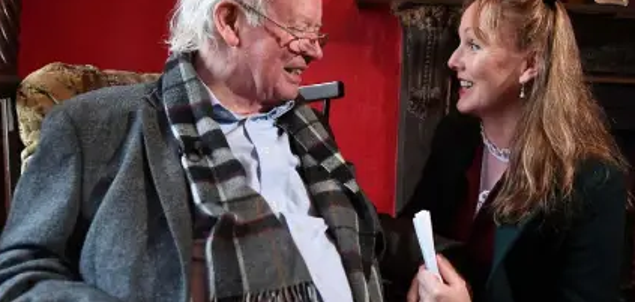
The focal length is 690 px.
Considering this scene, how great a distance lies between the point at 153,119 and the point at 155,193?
0.44 ft

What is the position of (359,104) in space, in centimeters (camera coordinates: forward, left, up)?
(244, -15, 16)

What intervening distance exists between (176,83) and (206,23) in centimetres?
13

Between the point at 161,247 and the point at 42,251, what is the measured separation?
0.17 meters

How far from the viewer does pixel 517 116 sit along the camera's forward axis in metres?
1.58

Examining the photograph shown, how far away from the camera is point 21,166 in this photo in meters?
1.40

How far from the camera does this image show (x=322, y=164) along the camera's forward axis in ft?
4.32

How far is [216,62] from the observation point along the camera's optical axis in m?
1.25

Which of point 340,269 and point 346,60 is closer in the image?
point 340,269

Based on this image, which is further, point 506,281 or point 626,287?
point 626,287

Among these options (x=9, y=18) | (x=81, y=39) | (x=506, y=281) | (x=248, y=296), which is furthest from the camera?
(x=81, y=39)

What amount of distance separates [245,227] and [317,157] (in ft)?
0.92

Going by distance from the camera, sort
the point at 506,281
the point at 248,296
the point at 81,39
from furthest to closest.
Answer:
the point at 81,39 → the point at 506,281 → the point at 248,296

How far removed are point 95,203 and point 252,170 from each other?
273 mm

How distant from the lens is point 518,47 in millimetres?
1526

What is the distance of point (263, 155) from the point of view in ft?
4.12

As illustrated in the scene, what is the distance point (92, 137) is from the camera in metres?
1.11

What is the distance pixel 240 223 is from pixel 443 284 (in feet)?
1.24

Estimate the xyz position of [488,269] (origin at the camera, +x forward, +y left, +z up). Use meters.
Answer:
(1.46, -0.36, -0.25)

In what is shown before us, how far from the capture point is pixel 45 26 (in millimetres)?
2199

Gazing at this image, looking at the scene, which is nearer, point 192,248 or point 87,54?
point 192,248

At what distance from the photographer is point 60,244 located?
1047mm

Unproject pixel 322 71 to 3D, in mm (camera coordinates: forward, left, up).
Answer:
(2390, -16, 276)
